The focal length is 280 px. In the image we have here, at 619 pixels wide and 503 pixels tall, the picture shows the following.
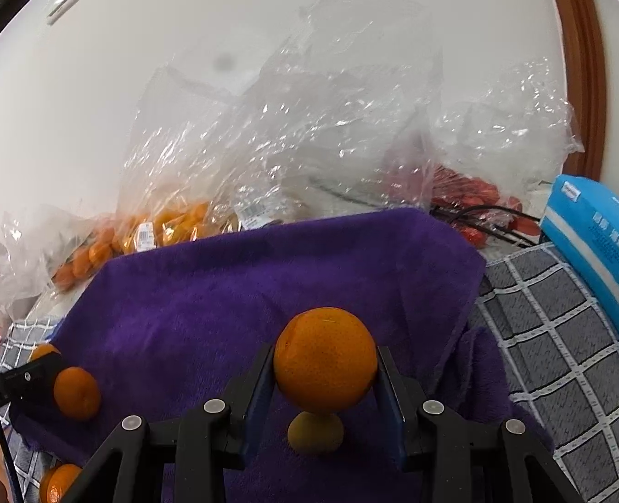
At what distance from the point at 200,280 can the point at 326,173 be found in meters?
0.144

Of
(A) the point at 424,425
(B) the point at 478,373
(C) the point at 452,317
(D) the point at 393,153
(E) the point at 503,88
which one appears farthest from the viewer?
(E) the point at 503,88

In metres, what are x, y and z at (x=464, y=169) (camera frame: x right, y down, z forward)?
(0.165, -0.094, 0.267)

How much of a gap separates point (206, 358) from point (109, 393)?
0.091 metres

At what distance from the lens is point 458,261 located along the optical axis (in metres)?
0.159

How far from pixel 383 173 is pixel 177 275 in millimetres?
205

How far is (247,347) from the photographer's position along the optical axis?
0.172 m

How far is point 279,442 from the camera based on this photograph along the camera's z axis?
0.116 metres

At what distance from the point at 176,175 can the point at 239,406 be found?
0.301 m

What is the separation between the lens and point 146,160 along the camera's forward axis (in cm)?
29.5

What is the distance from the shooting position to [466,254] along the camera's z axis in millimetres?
167

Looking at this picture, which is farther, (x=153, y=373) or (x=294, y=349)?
(x=153, y=373)

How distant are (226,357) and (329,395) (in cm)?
10.1

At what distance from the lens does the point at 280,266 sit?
0.754ft

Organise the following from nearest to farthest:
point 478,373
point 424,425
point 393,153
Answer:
point 424,425 → point 478,373 → point 393,153

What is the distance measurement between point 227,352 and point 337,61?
203 millimetres

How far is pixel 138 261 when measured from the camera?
0.822ft

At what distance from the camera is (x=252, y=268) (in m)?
0.236

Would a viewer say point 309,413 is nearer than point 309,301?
Yes

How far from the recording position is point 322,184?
23.9cm

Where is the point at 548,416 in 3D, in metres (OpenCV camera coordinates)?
(0.124, 0.082, 0.087)

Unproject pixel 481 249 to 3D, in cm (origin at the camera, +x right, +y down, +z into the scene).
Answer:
(13.8, -0.5, 19.9)

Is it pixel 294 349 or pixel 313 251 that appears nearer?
pixel 294 349
